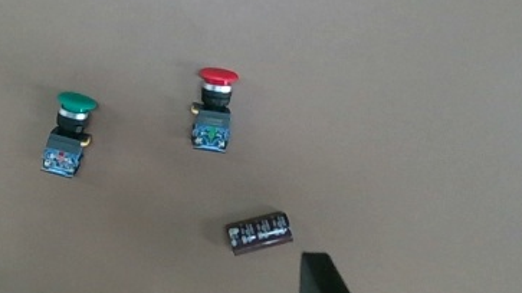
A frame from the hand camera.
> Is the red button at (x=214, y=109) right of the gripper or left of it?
Relative to my fingers, the red button at (x=214, y=109) is on my right.
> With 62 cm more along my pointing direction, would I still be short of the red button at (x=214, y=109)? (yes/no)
no
